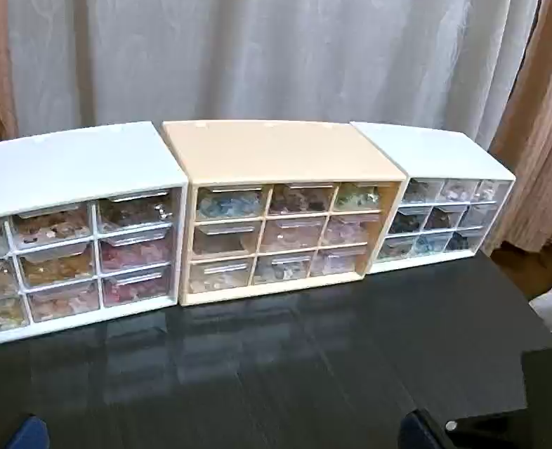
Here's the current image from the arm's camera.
Assess if pixel (352, 332) is at a larger distance from the camera than pixel (403, 288). Yes or no?
Answer:
No
distance camera pixel (124, 16)
[cm] Answer in a sentence.
Answer:
Along the camera's viewing axis, pixel (124, 16) is 64.5 cm out.
What's the range from the camera to pixel (543, 168)? [cm] Answer in a sentence.
Answer:
Pixel (543, 168) has a depth from the camera of 123.8 cm.
